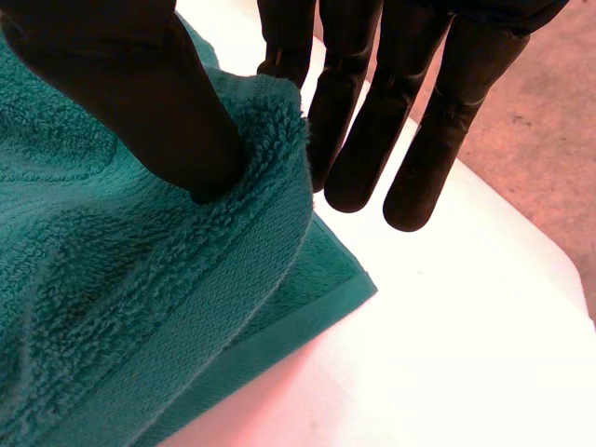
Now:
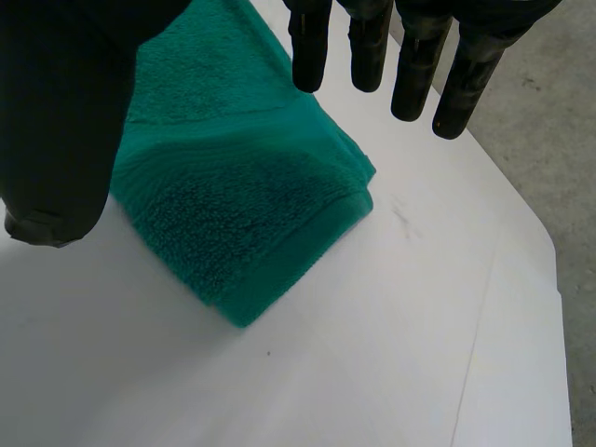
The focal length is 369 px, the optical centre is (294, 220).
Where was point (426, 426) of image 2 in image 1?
out of view
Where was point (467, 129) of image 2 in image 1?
[468, 167]
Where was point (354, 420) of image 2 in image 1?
out of view
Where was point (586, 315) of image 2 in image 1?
out of view
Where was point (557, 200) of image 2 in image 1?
[570, 224]
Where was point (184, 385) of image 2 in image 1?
out of view
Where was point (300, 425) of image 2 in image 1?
out of view
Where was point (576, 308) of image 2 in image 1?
out of view
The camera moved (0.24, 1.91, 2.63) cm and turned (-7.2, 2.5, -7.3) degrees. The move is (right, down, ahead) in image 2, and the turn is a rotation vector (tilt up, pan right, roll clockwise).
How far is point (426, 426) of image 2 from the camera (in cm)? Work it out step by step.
Match in image 1: out of view, so can't triangulate
Depth ≈ 21.5 cm
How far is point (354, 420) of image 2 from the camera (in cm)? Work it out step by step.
Match in image 1: out of view, so can't triangulate
Depth ≈ 18.9 cm
